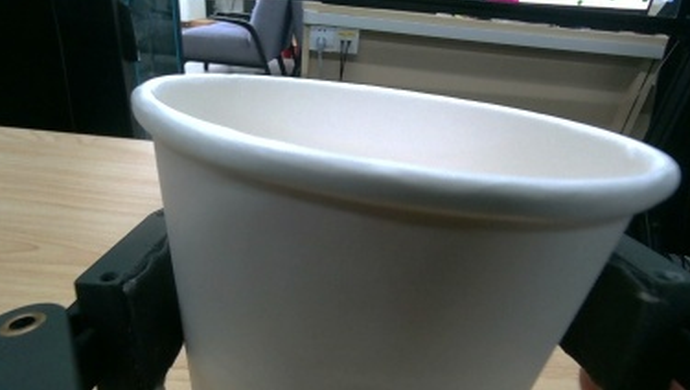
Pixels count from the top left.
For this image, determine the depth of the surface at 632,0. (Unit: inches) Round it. Depth: 63 in.
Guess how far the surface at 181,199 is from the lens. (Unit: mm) Estimated at 54 mm.
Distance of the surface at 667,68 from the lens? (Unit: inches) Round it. 45 in or so.
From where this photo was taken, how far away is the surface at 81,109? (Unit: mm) It's roughly 1303 mm from the lens.
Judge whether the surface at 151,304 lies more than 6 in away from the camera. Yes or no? No
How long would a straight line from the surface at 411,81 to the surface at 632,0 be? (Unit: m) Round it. Looks like 0.95 m.
